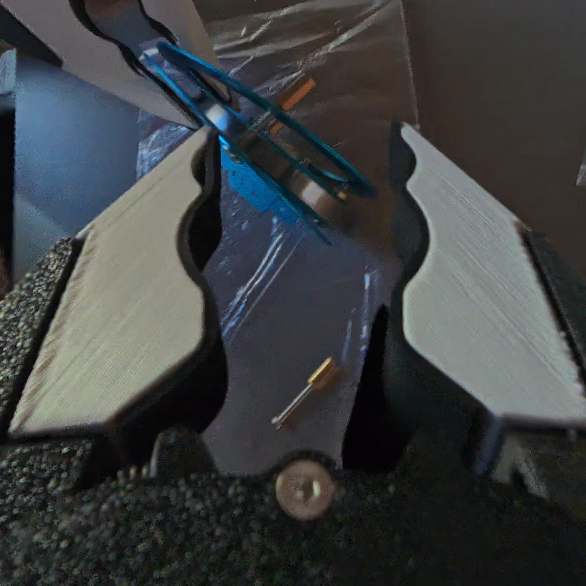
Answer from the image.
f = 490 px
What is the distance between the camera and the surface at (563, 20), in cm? It's roughly 23.8 centimeters from the lens.
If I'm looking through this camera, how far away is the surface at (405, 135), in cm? Looks like 11.8 centimeters.
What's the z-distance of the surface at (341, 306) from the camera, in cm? The surface at (341, 306) sits about 26.5 centimeters away.
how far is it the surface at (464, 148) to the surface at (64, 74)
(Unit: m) About 0.275 meters apart.
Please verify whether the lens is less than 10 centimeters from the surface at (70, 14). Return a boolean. False
